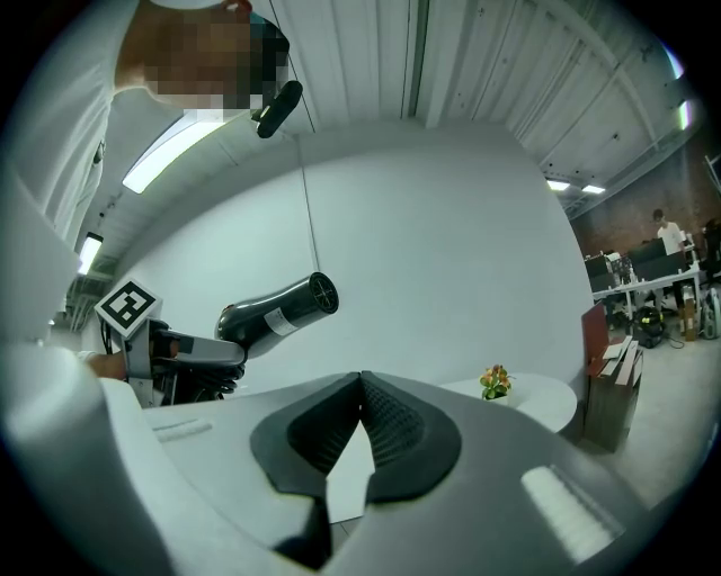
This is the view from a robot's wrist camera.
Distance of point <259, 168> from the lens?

101 cm

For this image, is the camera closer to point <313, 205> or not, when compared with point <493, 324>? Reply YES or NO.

NO

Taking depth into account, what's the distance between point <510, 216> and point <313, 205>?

123 cm

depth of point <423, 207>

87 cm

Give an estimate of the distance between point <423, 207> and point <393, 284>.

47 cm

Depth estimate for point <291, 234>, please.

89 cm

